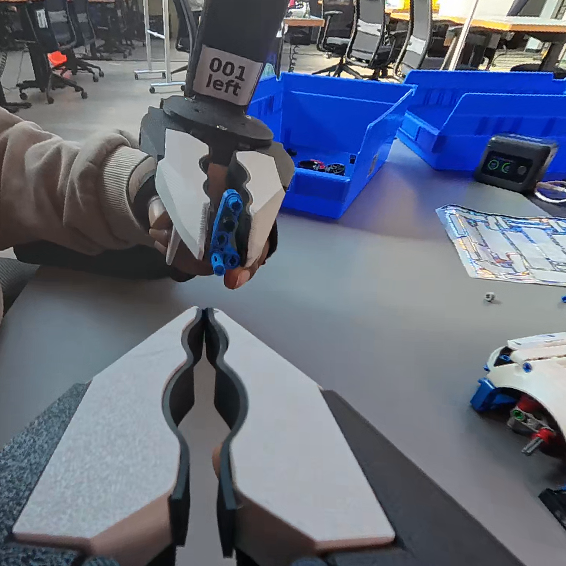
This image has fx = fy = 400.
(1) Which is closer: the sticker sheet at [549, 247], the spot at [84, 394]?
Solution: The spot at [84, 394]
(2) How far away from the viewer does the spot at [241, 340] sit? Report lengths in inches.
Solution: 4.4 in
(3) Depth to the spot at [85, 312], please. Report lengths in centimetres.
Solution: 30.8 cm
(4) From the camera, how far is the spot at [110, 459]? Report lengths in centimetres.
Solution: 6.7 cm
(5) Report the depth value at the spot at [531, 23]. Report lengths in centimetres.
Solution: 304.4 cm
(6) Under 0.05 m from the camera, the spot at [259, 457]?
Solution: Nope
